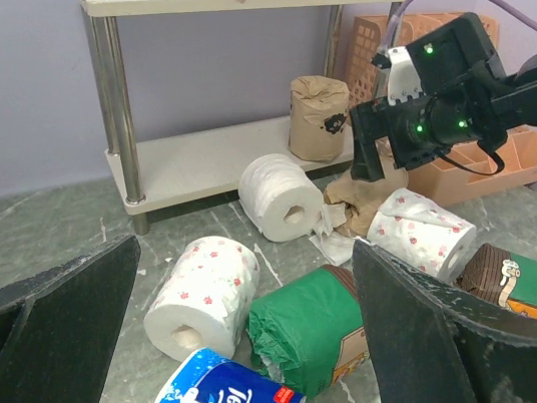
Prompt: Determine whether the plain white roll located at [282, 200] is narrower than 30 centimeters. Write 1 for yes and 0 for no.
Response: 1

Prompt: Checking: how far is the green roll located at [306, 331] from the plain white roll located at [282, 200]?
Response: About 234 millimeters.

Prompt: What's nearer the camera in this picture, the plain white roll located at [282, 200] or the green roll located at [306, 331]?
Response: The closer one is the green roll.

